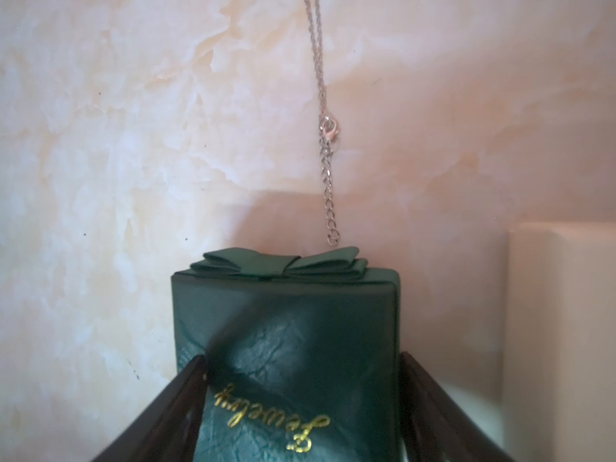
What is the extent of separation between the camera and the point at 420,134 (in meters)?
0.10

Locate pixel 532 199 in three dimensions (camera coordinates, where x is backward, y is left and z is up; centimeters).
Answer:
(-9.1, -7.6, 1.0)

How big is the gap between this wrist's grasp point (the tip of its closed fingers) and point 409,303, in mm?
49

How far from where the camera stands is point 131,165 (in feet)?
0.49

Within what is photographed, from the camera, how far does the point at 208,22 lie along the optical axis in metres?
0.13

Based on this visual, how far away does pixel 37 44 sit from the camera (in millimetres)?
173

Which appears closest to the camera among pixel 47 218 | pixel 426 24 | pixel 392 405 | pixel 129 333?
pixel 392 405

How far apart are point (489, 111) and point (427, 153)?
0.02m

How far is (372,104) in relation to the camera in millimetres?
105

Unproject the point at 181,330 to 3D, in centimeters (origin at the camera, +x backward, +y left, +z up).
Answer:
(-9.5, 4.7, -3.4)

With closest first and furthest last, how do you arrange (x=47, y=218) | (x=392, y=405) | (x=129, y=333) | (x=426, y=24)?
(x=392, y=405) → (x=426, y=24) → (x=129, y=333) → (x=47, y=218)

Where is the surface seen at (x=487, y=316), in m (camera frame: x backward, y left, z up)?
(-0.097, -0.065, -0.029)

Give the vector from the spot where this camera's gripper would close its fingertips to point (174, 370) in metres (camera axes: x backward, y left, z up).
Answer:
(-0.050, 0.073, -0.026)

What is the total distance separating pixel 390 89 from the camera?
0.337 feet

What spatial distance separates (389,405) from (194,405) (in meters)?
0.06

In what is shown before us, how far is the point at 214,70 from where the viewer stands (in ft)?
0.42

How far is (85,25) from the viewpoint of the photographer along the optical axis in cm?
15.6

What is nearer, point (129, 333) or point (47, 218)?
point (129, 333)

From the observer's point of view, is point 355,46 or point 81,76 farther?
point 81,76

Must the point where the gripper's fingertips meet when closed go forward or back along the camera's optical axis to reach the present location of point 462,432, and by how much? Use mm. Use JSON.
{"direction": "back", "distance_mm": 30}

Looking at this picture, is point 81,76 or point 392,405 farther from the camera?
point 81,76

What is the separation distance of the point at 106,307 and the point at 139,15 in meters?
0.17

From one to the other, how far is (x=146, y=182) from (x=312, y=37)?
0.12 metres

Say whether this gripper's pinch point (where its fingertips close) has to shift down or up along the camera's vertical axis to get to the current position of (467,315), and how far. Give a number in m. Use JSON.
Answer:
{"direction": "up", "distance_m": 0.019}

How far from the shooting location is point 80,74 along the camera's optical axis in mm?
160

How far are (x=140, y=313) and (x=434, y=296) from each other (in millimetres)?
160

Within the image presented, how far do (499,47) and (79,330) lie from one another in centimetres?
26.9
